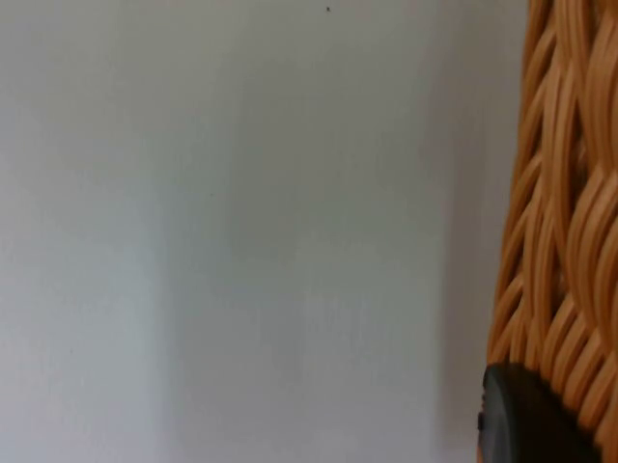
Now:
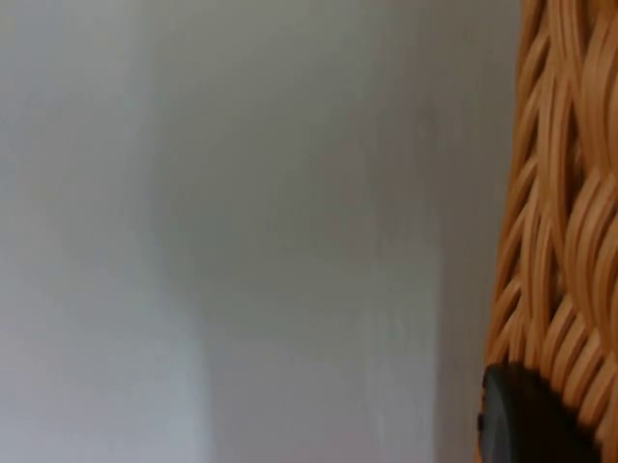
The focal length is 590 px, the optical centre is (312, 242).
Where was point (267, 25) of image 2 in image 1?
out of view
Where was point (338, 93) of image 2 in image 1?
out of view
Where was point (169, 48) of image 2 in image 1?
out of view
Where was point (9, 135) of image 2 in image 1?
out of view
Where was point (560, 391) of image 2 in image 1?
on the gripper
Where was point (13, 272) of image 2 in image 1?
out of view
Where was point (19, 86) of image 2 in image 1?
out of view
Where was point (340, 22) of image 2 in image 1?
out of view
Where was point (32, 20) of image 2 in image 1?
out of view
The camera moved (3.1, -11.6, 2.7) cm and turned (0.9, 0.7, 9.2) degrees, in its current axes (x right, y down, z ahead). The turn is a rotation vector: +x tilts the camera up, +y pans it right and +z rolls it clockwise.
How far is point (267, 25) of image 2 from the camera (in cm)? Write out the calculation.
Match in image 1: out of view, so can't triangulate
Depth by eye ≈ 15.3 cm
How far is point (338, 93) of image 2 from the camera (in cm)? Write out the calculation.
Match in image 1: out of view, so can't triangulate
Depth by eye ≈ 16.2 cm
